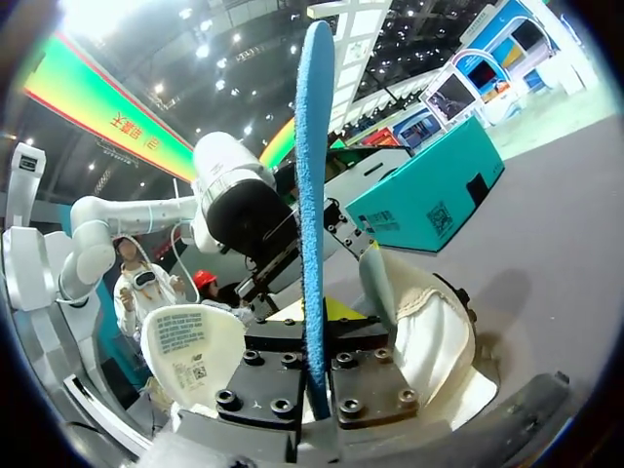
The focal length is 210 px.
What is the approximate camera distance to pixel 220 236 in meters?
0.172

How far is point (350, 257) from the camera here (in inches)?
25.49

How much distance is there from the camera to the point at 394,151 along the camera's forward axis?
2.703 metres

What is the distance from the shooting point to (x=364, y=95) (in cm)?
674.0

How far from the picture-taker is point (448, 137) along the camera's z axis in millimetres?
293

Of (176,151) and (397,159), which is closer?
(397,159)

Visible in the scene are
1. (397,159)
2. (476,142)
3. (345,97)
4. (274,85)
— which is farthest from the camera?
(345,97)

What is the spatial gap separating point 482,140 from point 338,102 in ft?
25.768

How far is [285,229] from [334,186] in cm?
248.9

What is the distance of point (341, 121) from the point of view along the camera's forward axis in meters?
6.991

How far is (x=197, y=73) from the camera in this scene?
3.744 m

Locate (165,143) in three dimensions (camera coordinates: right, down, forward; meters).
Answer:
(-4.330, -2.310, 4.421)

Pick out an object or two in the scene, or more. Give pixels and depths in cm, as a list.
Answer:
- shoe (434,331): 6.7 cm

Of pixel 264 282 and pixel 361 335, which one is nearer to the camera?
pixel 361 335

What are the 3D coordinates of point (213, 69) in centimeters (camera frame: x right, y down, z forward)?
(-283.9, -424.4, 394.8)

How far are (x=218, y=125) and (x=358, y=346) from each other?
704.4 cm

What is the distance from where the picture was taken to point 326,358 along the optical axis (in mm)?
72

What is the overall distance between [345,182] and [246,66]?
508.1 centimetres
